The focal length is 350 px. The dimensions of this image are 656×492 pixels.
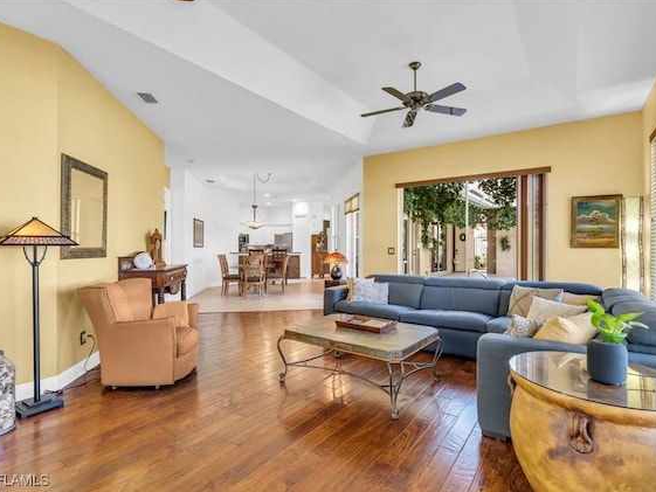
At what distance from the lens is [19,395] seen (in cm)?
288

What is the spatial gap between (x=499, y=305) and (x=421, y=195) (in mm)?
2727

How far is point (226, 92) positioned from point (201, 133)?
1.68 metres

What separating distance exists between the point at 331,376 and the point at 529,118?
161 inches

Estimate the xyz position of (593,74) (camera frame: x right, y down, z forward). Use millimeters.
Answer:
(2699, -1746, 3445)

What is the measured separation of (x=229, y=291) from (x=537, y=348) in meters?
8.19

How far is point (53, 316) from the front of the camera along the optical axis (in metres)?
3.14

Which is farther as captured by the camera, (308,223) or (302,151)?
(308,223)

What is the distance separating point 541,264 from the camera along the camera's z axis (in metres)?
4.87

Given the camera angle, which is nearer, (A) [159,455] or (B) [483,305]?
(A) [159,455]

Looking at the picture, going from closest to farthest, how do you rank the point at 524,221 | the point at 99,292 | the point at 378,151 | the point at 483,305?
the point at 99,292
the point at 483,305
the point at 524,221
the point at 378,151

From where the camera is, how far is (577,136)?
14.9 feet

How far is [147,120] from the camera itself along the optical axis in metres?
4.81

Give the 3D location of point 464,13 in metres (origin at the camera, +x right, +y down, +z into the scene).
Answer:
(1.20, -2.03, 3.00)

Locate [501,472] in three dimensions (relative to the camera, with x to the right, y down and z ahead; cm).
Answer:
(94, 123, 187)

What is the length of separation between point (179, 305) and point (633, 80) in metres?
5.21

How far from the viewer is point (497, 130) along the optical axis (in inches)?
195

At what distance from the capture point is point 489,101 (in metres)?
4.42

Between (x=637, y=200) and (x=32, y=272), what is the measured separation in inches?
247

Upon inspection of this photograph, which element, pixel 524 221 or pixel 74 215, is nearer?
pixel 74 215

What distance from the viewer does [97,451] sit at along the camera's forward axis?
7.12 ft

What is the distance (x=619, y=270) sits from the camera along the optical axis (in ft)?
14.2

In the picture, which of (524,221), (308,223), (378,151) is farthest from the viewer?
(308,223)
